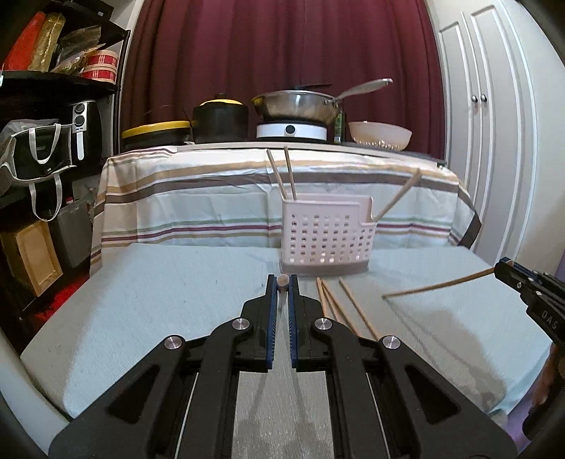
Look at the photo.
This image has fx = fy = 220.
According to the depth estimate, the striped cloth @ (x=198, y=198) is 0.584 m from the camera.
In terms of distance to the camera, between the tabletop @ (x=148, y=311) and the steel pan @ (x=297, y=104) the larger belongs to the steel pan.
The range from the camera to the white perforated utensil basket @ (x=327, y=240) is 0.395 m.
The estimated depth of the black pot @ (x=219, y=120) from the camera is 0.670 m.
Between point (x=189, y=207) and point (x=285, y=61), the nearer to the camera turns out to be point (x=189, y=207).
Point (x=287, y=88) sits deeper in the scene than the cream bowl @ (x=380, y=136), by 0.359 m.
